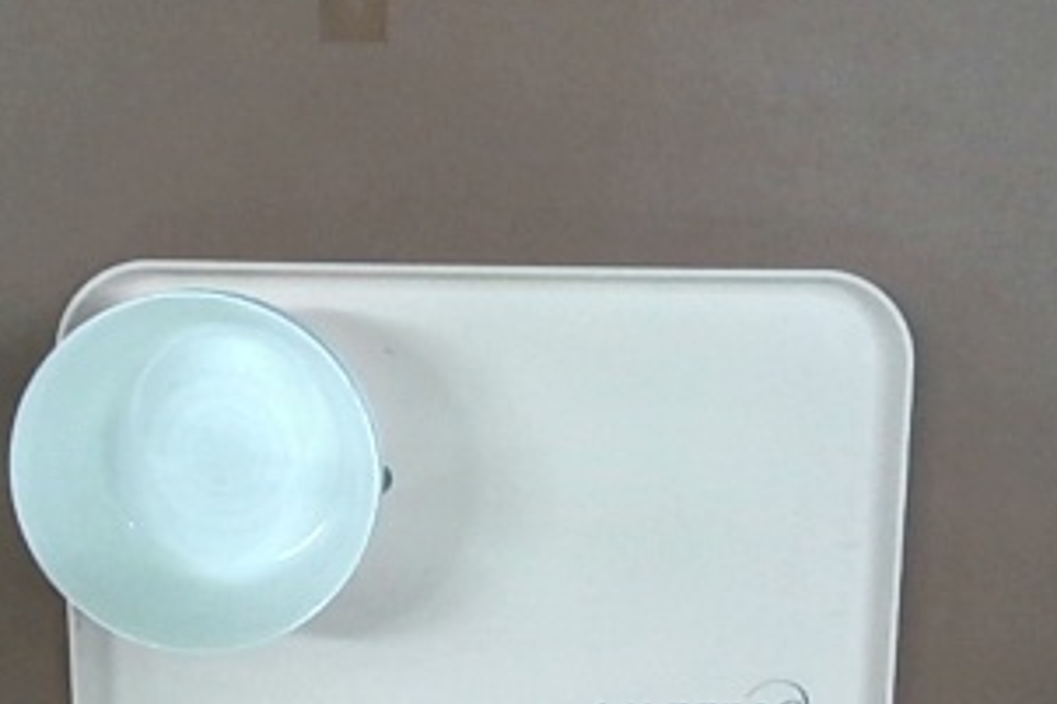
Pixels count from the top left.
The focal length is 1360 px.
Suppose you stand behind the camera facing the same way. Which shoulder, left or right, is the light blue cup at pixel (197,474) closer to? left
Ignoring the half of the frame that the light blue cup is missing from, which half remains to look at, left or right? left
